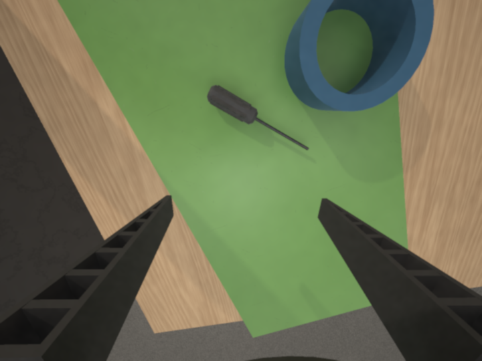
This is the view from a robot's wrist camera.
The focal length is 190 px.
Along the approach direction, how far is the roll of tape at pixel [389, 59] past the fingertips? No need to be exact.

Approximately 8 cm

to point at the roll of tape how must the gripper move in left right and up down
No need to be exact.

13 cm to the right and 10 cm up

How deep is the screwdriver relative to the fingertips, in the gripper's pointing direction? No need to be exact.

Approximately 9 cm

